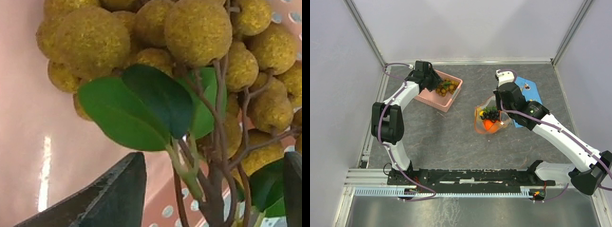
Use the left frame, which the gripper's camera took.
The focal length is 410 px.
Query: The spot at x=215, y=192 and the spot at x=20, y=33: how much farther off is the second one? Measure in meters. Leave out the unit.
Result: 0.076
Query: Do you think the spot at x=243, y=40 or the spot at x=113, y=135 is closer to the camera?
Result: spot at x=113, y=135
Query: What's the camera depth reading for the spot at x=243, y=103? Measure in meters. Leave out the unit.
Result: 0.197
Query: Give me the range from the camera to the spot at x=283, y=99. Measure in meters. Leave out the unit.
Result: 0.198
